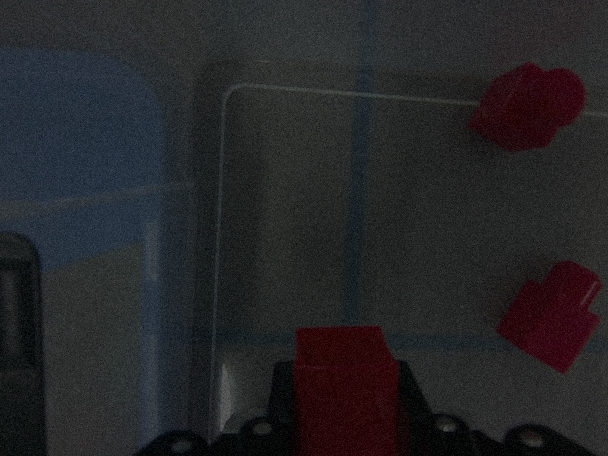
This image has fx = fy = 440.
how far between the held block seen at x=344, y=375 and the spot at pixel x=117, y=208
17.8 centimetres
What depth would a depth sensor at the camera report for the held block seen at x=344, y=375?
12.9 centimetres
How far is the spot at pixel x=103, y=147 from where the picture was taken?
24.6 centimetres
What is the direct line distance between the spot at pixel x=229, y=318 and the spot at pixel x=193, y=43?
15.5 centimetres
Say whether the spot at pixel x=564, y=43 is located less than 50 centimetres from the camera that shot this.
yes
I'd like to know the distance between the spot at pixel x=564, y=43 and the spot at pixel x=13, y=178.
32.3 centimetres
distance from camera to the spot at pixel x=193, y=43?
22.9 centimetres
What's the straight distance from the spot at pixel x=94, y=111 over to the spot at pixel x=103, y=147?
2.0 centimetres
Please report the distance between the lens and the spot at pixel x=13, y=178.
25.2 centimetres
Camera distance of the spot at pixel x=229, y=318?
26.5 centimetres
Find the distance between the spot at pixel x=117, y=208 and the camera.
25.0 centimetres
